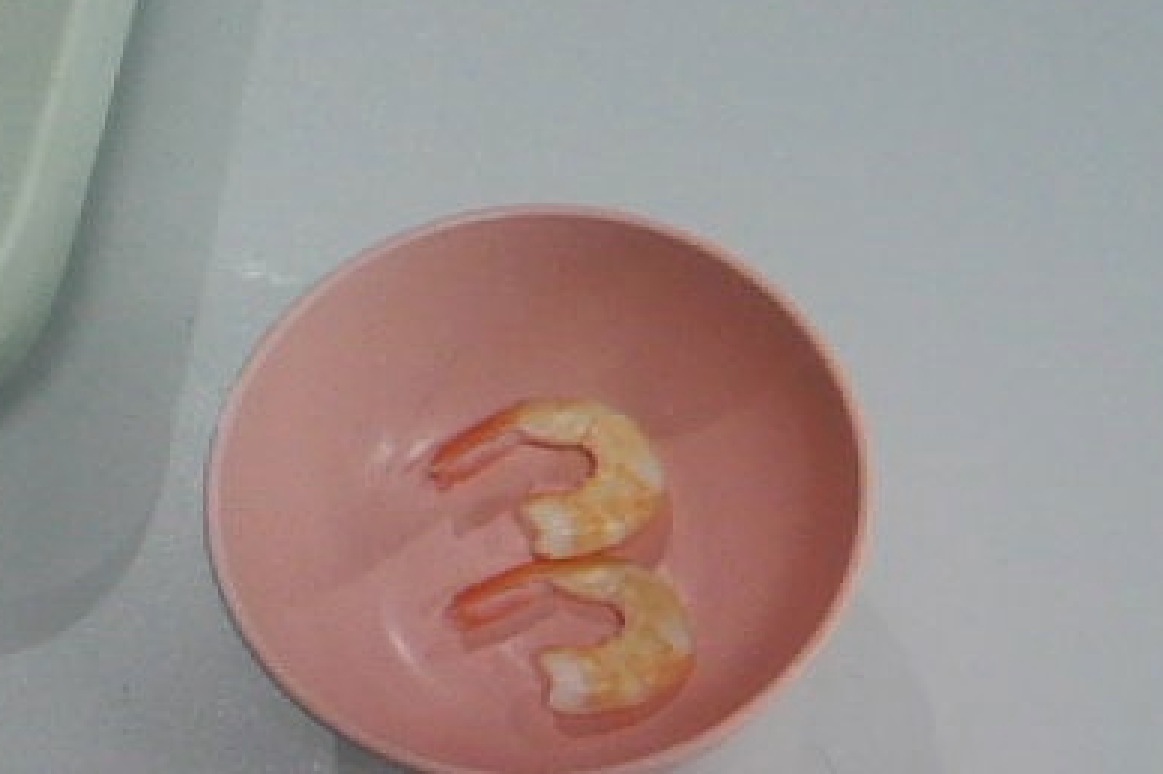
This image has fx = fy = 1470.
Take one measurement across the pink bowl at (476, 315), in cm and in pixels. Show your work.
Real span ≈ 13.3 cm
Edges: (207, 502), (865, 502)
Span in the image = 865 − 207 = 658 px
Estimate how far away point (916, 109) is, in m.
0.416
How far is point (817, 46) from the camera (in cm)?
42.5
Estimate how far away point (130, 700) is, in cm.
34.3
